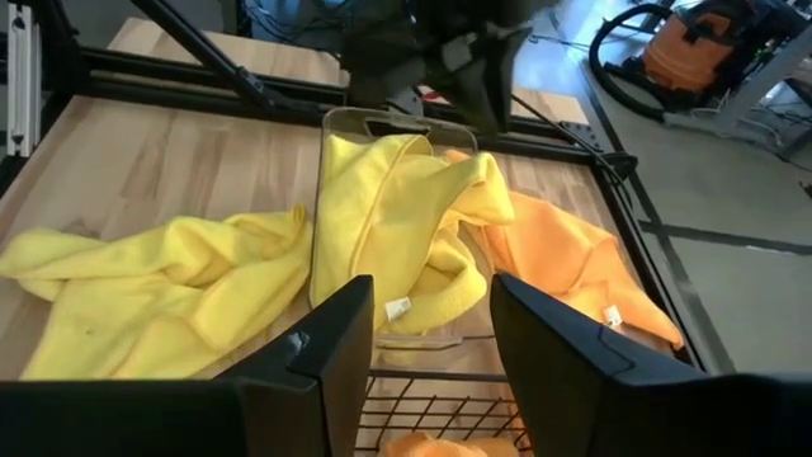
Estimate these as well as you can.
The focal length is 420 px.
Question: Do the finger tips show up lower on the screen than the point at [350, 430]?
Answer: No.

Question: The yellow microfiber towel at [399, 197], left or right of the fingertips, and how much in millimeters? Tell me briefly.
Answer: Estimate: 15 mm left.

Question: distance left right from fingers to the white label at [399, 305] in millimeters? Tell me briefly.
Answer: Approximately 14 mm left.

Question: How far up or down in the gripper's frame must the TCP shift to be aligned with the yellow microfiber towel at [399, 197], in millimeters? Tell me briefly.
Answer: Go 51 mm down.

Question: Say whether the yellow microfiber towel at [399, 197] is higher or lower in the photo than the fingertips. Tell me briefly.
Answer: The yellow microfiber towel at [399, 197] is higher in the photo.

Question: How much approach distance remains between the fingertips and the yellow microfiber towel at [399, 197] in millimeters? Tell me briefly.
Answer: Something like 256 mm.

